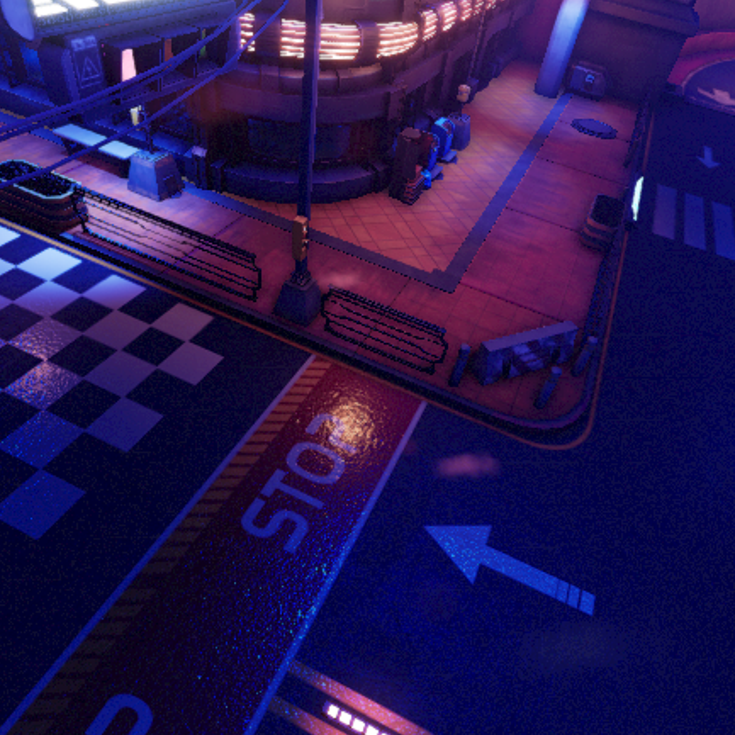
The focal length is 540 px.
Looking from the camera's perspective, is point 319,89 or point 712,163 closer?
point 319,89

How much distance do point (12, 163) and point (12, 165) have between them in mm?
44

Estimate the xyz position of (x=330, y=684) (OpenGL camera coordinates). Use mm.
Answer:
(-481, -4252, -7382)

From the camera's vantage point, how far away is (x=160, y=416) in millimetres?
10164

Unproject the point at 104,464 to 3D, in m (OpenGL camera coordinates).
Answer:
(-4.37, -1.61, -9.34)

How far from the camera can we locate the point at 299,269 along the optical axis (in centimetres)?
1156

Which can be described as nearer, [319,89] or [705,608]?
[705,608]

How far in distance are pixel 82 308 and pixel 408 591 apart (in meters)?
8.94

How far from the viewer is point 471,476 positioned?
395 inches

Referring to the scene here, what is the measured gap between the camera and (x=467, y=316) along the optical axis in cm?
1311

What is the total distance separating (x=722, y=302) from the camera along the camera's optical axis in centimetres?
1543

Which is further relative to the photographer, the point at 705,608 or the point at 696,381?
the point at 696,381

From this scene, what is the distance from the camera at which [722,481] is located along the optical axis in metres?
10.7

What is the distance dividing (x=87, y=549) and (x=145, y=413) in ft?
8.64

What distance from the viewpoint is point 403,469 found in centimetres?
997

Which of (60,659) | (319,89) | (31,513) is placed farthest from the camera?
(319,89)

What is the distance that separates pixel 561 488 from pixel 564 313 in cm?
536

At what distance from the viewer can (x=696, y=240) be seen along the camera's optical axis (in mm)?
18056

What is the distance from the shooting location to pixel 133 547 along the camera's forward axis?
840cm

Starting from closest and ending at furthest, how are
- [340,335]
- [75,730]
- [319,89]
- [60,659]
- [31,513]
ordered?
[75,730] → [60,659] → [31,513] → [340,335] → [319,89]

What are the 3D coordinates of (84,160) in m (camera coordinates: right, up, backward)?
(-8.11, 5.97, -15.97)

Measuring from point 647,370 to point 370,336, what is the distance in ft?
22.5

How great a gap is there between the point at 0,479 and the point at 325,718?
20.4 feet
